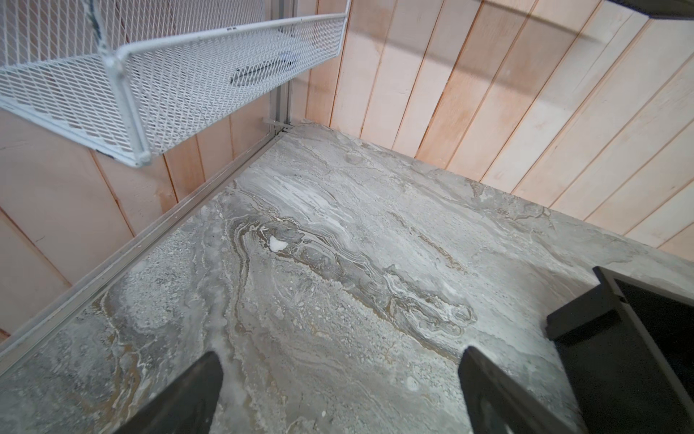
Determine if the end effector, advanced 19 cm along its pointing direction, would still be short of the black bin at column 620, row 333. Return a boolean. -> False
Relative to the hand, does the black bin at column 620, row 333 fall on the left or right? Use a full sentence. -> Measured against the claw, the black bin at column 620, row 333 lies right.
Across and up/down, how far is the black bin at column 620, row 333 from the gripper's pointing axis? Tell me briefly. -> Move 23.4 cm to the right and 7.7 cm down.
